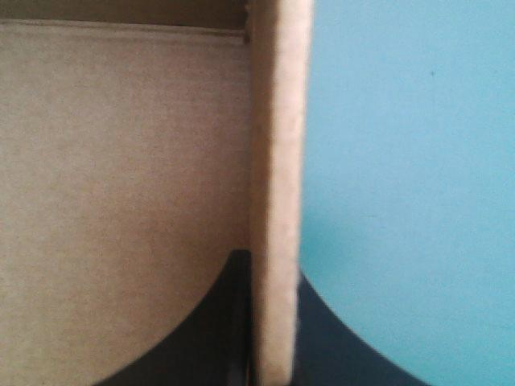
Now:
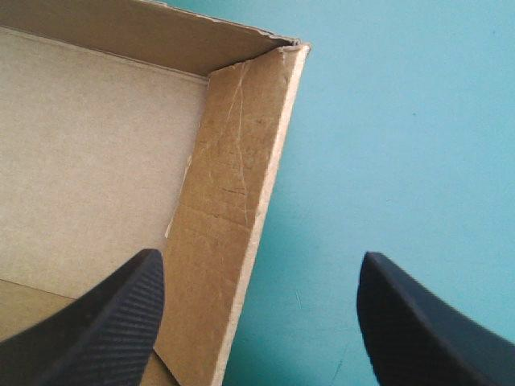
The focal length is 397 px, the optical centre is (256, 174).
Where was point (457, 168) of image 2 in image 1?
[472, 169]
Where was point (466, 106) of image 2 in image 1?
[500, 67]
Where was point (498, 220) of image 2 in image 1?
out of view
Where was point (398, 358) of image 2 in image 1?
on the gripper
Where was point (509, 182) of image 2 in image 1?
out of view
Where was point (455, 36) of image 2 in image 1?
out of view
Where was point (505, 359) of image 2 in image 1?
on the gripper
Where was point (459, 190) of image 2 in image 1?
[471, 206]
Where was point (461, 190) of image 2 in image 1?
[474, 205]
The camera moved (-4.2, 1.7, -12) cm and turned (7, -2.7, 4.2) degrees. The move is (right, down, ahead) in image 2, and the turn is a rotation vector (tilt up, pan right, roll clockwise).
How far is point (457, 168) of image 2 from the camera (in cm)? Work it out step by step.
In image 1: (472, 169)
Lens distortion: small
Corrected for the turn = (472, 169) rotated by (-7, 2.7, -4.2) degrees = (499, 201)
Shift in x = 499 - 457 = 42 px
Pixels from centre = 499 - 256 = 243 px
Depth = (focal length × move right - pixels from centre × move ahead) / shift = (397 × (-4.2) - 243 × (-12)) / 42 = (-1667.4 - (-2916)) / 42 = 1248.6 / 42 = 29.7 cm
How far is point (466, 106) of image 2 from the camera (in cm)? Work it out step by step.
In image 1: (500, 67)
Lens distortion: small
Corrected for the turn = (500, 67) rotated by (-7, 2.7, -4.2) degrees = (512, 97)
Shift in x = 512 - 466 = 46 px
Pixels from centre = 512 - 256 = 256 px
Depth = (focal length × move right - pixels from centre × move ahead) / shift = (397 × (-4.2) - 256 × (-12)) / 46 = (-1667.4 - (-3072)) / 46 = 1404.6 / 46 = 30.5 cm
